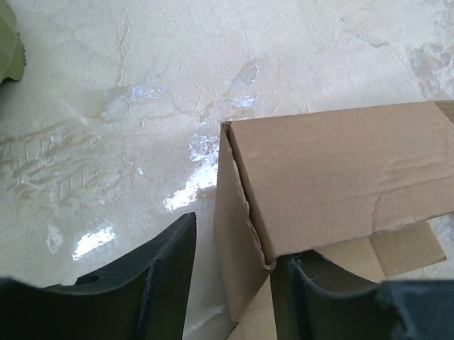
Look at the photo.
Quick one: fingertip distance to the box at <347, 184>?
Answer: 0.062 m, roughly.
